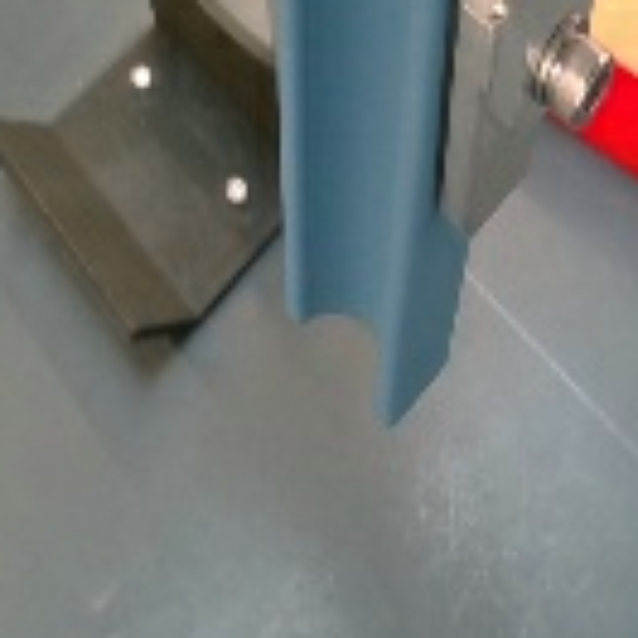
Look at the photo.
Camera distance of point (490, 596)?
It's roughly 30.3 centimeters from the lens.

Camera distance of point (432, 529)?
It's roughly 31.3 centimeters from the lens.

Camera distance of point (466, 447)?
It's roughly 32.3 centimeters from the lens.

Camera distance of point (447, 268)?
It's roughly 15.6 centimeters from the lens.

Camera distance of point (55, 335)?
It's roughly 35.4 centimeters from the lens.

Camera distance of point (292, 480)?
It's roughly 32.4 centimeters from the lens.

